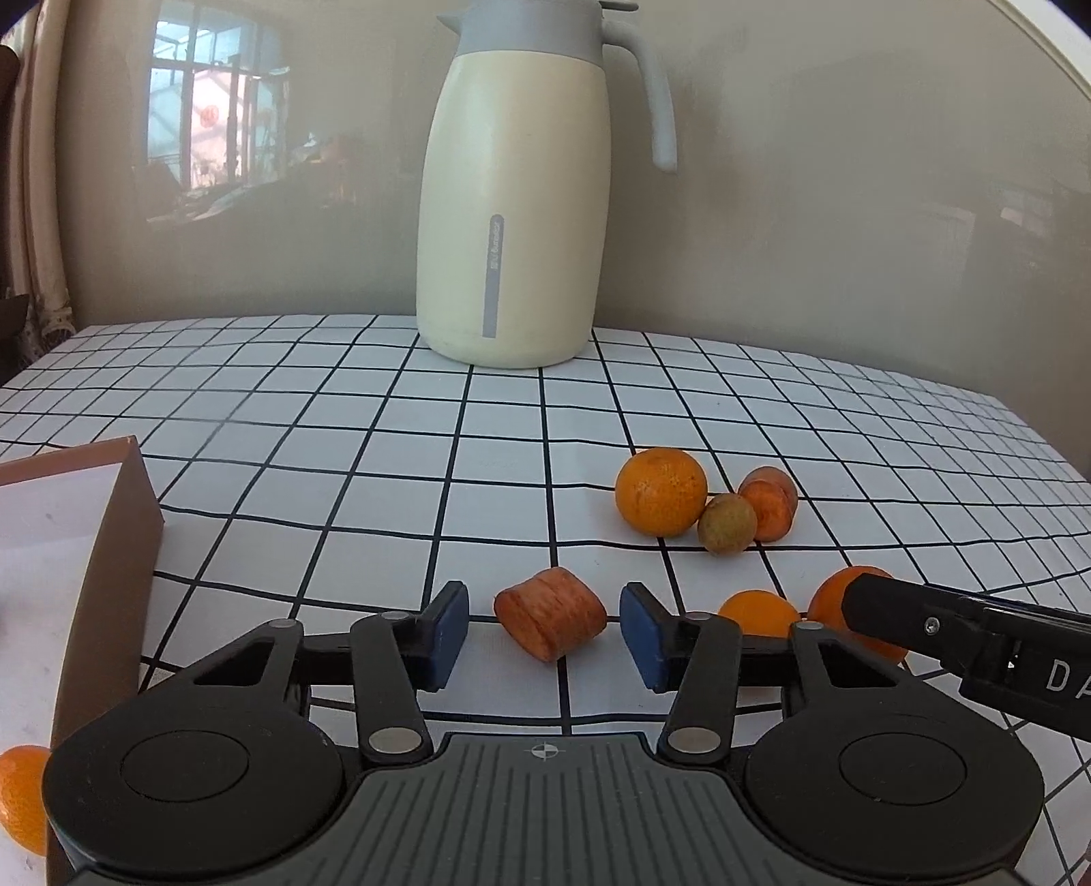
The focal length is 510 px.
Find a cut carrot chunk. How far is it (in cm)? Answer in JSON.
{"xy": [551, 613], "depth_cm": 14.6}
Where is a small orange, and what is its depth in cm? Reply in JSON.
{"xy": [757, 606], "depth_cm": 14.9}
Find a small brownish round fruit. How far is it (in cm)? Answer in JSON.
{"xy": [727, 523], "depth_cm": 19.4}
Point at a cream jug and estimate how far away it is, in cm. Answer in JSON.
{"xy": [519, 204], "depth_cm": 27.4}
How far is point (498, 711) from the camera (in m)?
0.14
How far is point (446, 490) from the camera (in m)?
0.23
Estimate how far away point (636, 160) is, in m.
0.38
